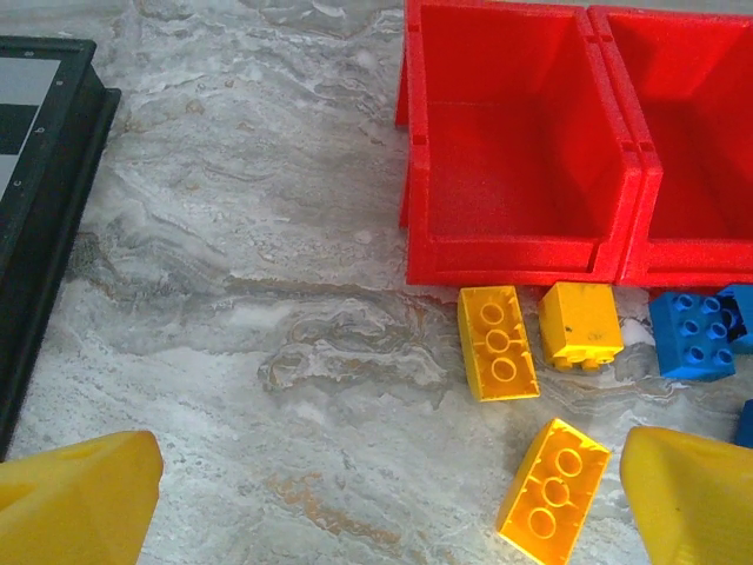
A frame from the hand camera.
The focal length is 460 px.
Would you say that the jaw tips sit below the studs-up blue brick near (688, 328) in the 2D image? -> Yes.
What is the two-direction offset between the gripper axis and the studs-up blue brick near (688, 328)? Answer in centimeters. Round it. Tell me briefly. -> The gripper should go 17 cm right and 7 cm down.
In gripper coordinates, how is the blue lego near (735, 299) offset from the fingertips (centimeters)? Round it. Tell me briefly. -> Move 20 cm right, 5 cm down and 17 cm forward.
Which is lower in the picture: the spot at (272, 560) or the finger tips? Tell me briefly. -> The spot at (272, 560) is lower in the picture.
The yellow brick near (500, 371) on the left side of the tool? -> No.
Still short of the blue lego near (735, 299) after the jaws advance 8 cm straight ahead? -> Yes.
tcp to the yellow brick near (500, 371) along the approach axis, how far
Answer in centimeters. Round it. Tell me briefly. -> Approx. 14 cm.
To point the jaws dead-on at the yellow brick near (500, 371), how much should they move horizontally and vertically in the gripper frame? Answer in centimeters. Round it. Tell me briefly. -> Go 6 cm right and 8 cm down.
